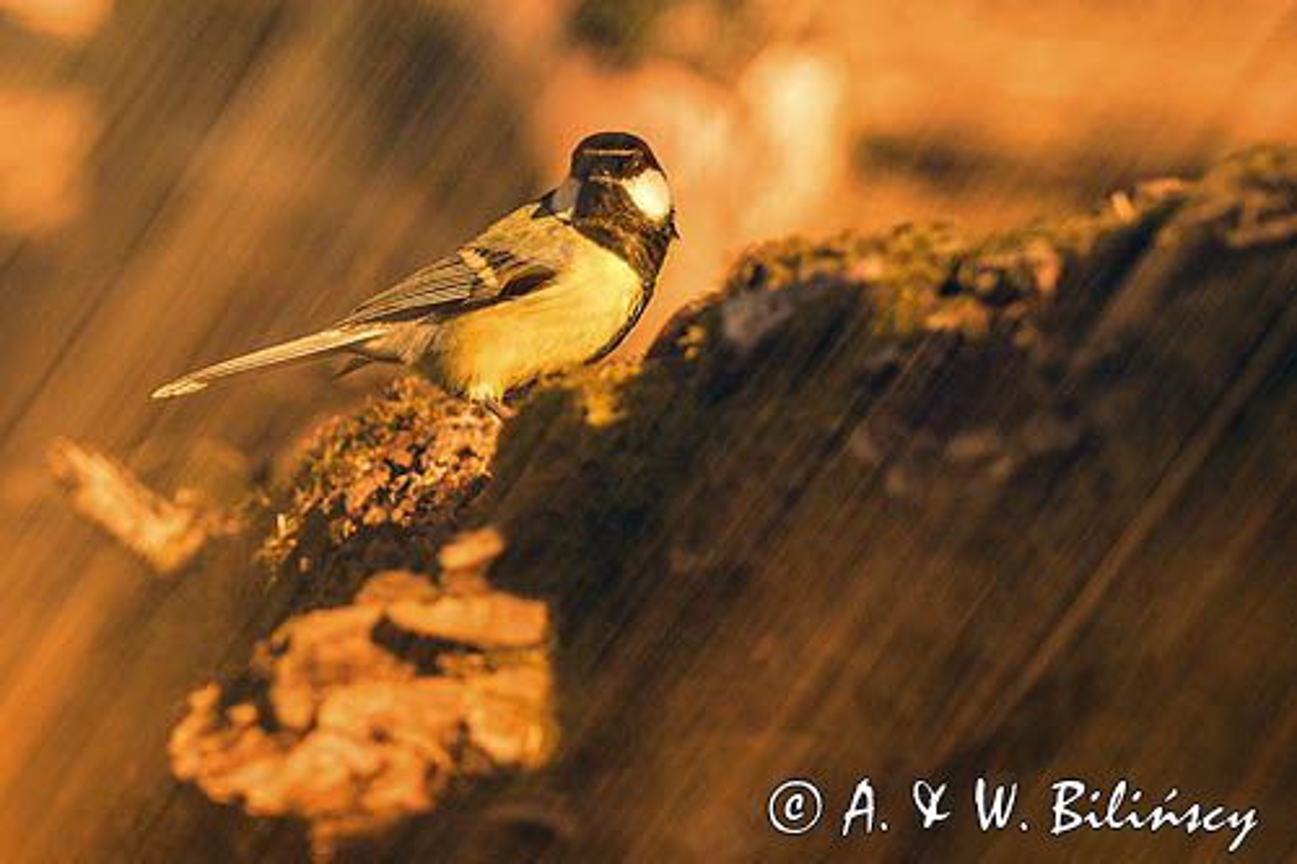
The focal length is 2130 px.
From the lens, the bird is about 493 millimeters away.
